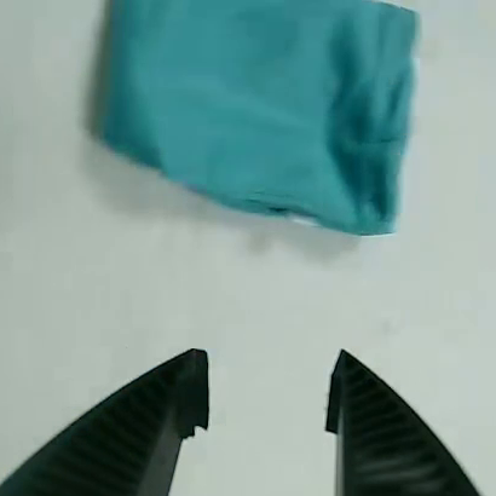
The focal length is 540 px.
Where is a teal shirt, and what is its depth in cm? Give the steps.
Location: (264, 102)
Edge pixels: (96, 81), (409, 123)
Apparent span = √((409 − 96)² + (123 − 81)²) = 316 px
True span ≈ 16.9 cm
Distance = focal length × true span / apparent span = 540 × 16.9 / 316 = 28.9 cm
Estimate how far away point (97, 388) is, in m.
0.294
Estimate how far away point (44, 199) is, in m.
0.288
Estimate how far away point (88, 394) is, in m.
0.293
